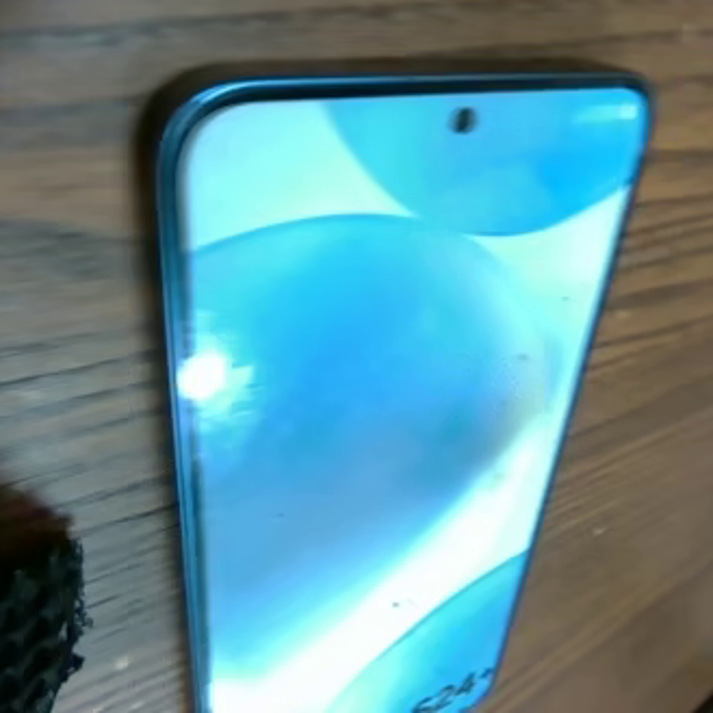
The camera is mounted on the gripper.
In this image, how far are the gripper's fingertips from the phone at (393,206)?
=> 4.9 cm
